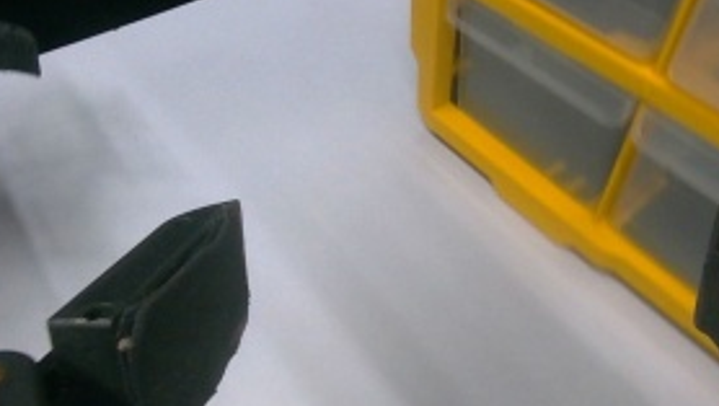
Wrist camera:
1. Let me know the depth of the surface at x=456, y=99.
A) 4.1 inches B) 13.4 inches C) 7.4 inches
B
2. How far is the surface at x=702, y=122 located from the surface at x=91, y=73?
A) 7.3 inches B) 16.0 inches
B
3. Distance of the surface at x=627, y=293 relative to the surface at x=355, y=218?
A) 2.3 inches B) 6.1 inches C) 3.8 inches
B
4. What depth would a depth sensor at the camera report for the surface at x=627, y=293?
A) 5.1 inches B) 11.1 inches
B
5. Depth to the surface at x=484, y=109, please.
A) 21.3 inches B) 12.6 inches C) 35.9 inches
B
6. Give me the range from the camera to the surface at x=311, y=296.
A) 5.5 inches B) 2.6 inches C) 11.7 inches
C
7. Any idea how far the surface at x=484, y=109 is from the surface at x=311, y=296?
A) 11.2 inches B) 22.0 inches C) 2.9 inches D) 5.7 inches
D
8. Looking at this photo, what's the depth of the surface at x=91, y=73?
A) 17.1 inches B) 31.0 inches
A
